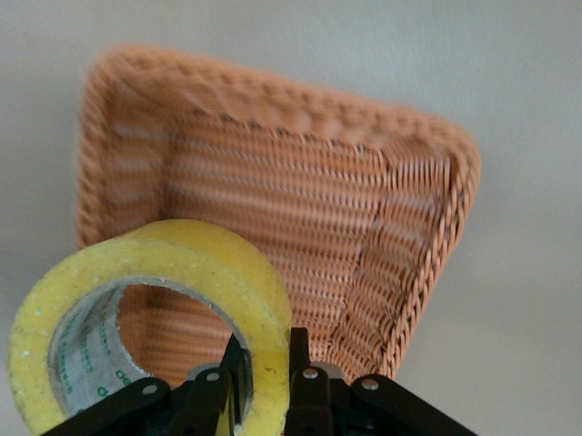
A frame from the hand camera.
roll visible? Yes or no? yes
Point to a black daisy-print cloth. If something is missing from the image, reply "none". none
